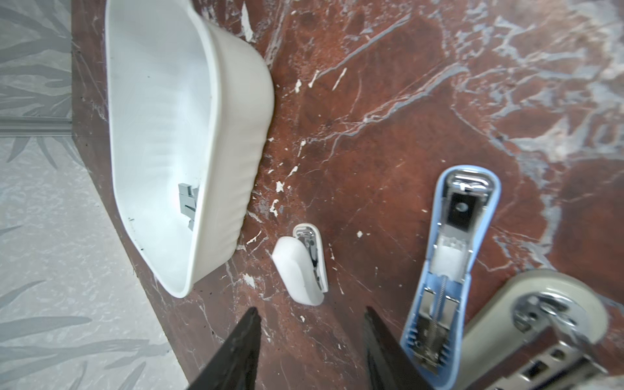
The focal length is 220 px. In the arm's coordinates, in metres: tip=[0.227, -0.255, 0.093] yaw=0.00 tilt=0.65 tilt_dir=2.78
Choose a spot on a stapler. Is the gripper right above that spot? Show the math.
Stapler: at (452, 270)
Spot straight below the gripper: (375, 242)
Offset right in the picture ≈ 0.048 m
Offset up in the picture ≈ 0.003 m
Picture right, in the arm's axes = (cos(yaw), sin(yaw)) = (cos(0.00), sin(0.00)) = (1.000, 0.000)
Picture up, in the arm's axes = (-sin(yaw), cos(yaw)) = (0.000, 1.000)
Move = offset right * picture right + offset up * picture up = 0.048 * (1.000, 0.000) + 0.003 * (0.000, 1.000) = (0.048, 0.003) m
Target = tip + move = (0.227, -0.255) + (0.048, 0.003) = (0.275, -0.252) m
Distance to move = sqrt(0.048^2 + 0.003^2) = 0.048 m
Lined up (within 0.02 m)? 0.048 >= 0.02, so no
